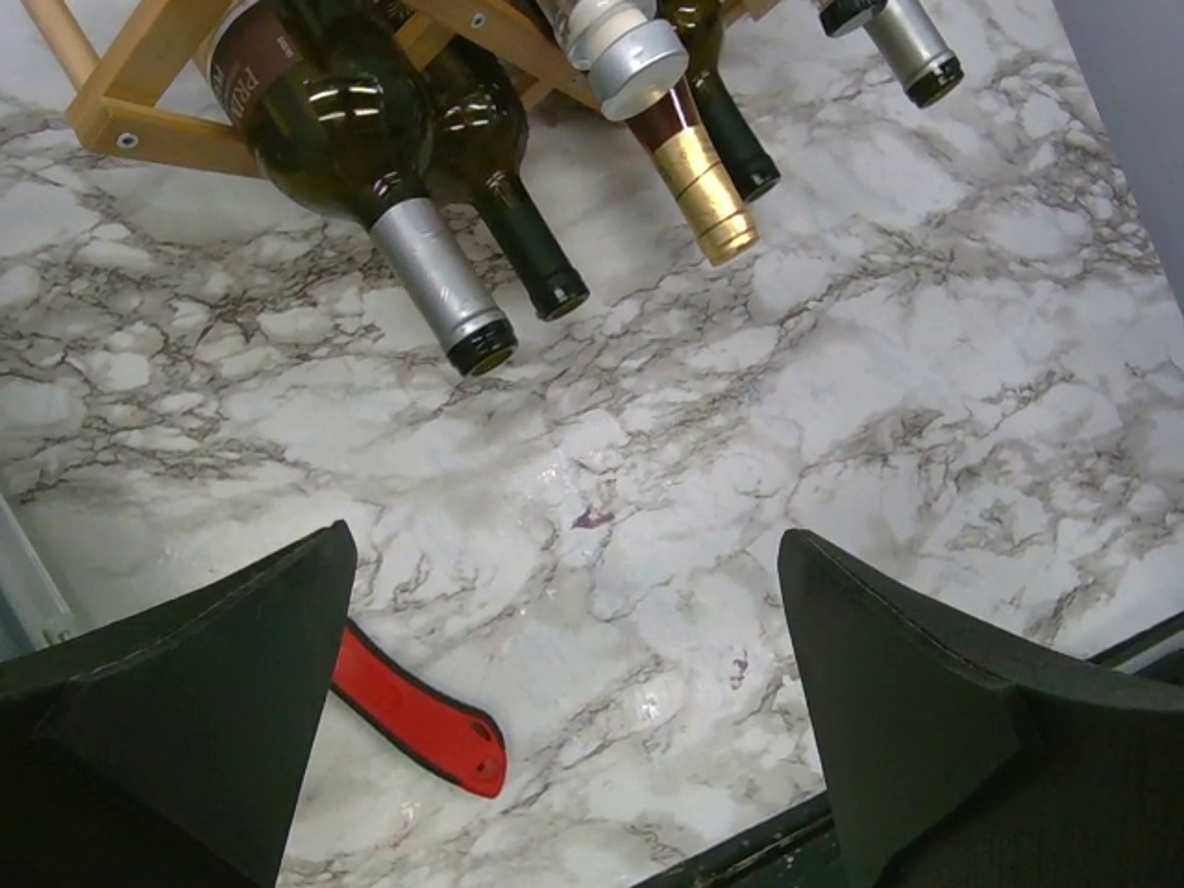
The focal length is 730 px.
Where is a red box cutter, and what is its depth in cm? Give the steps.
Position in the image: (437, 729)
Edges: (397, 746), (436, 690)
Size in the image = √((436 − 397)² + (746 − 690)²) = 68 px
True size ≈ 3.4 cm
Depth = focal length × true size / size in the image = 730 × 3.4 / 68 = 36.5 cm
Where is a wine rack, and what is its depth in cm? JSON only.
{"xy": [117, 119], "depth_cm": 25.2}
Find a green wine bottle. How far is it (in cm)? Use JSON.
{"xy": [330, 110], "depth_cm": 26.4}
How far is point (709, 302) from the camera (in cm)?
50.3
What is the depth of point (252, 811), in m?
0.106
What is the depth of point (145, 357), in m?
0.394
